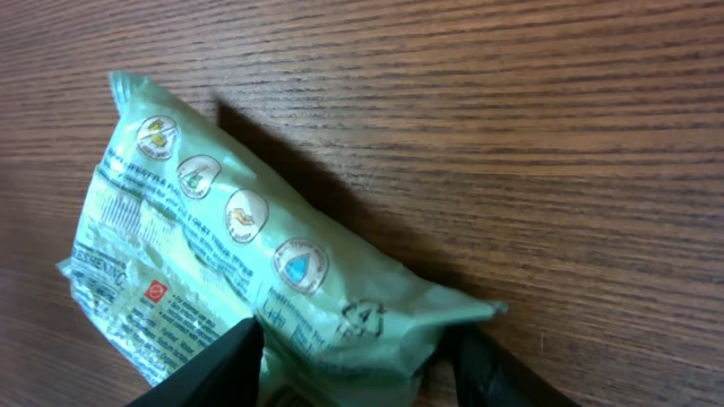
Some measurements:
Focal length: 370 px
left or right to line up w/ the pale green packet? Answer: left
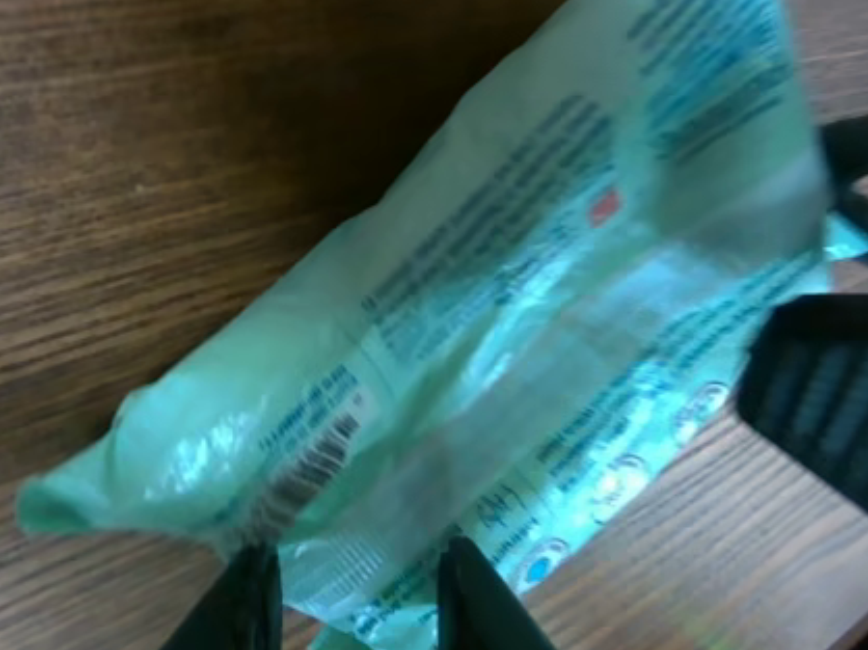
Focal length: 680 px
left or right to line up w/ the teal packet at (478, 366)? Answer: right
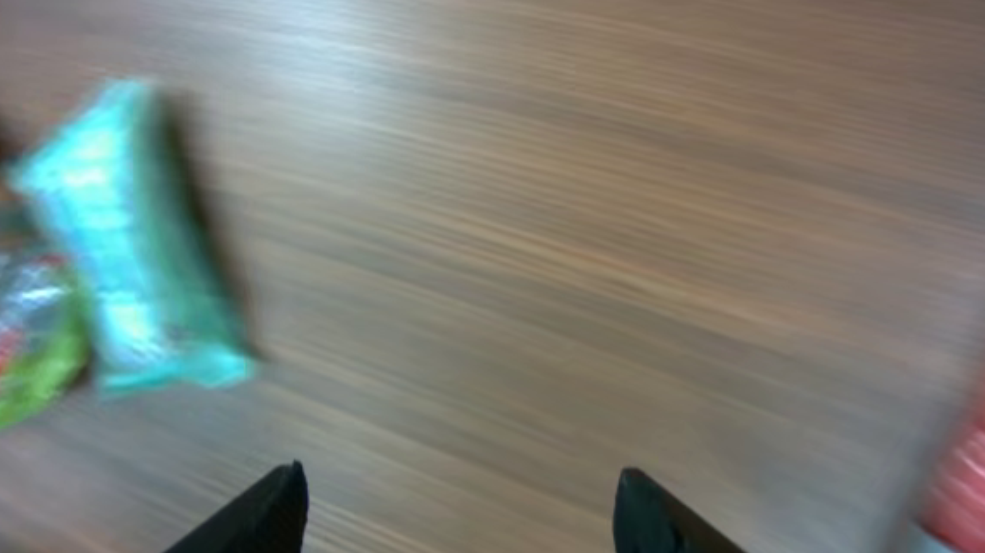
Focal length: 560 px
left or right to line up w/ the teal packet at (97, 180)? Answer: left
